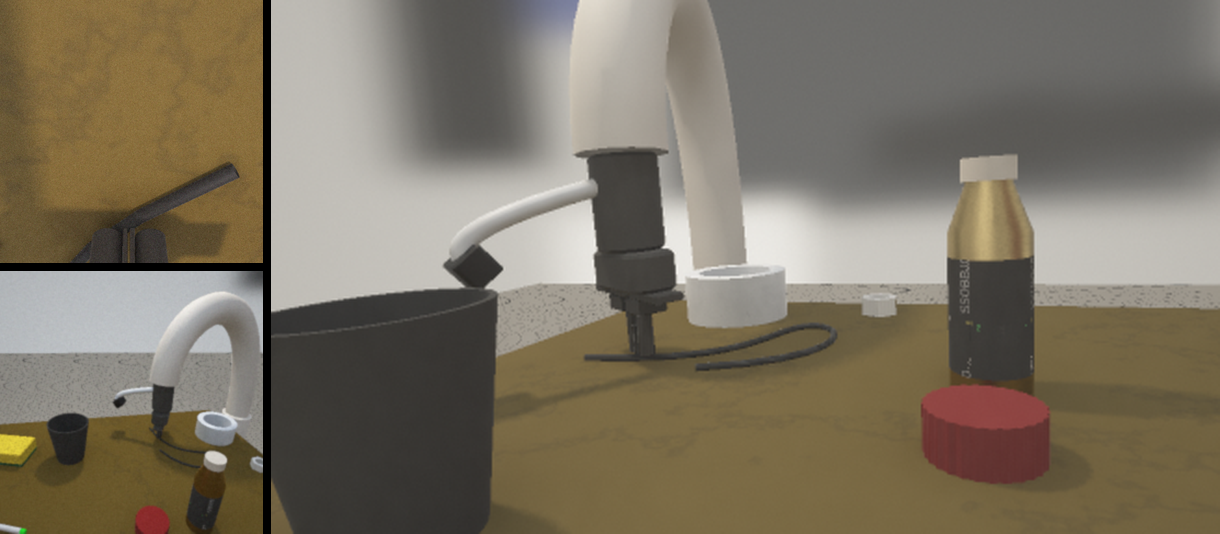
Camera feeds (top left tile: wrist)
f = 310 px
[request] Which lies at a shorter distance from the camera: the spot at (x=198, y=2) or the spot at (x=141, y=131)?
(A) the spot at (x=141, y=131)
(B) the spot at (x=198, y=2)
[reply] B
[request] Depth-wise, which is further back, the spot at (x=183, y=249) or the spot at (x=111, y=17)?
(A) the spot at (x=183, y=249)
(B) the spot at (x=111, y=17)
[reply] A
[request] Please tell me the depth of the spot at (x=93, y=164) as seen from the camera.
(A) 4.2 inches
(B) 2.5 inches
[reply] A
[request] What depth would a depth sensor at the camera report for the spot at (x=28, y=196)?
(A) 9.4 inches
(B) 4.6 inches
(C) 19.0 inches
[reply] B
[request] How far away from the viewer does the spot at (x=248, y=156) sit?
(A) 5.9 inches
(B) 4.2 inches
(C) 3.0 inches
(D) 2.1 inches
[reply] B
